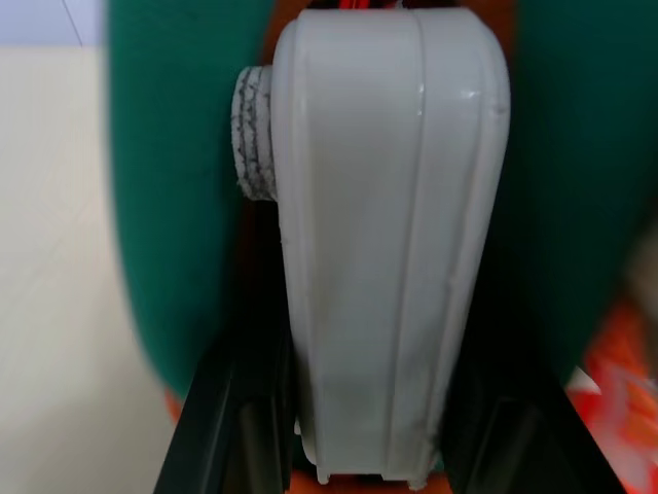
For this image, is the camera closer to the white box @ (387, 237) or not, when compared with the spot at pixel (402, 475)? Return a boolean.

True

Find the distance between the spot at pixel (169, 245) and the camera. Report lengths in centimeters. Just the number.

6.2

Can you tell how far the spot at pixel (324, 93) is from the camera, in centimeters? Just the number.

5.1

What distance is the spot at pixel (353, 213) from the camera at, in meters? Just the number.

0.054

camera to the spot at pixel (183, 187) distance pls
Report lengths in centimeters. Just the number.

6.0

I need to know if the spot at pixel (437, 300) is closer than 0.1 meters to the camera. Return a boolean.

True

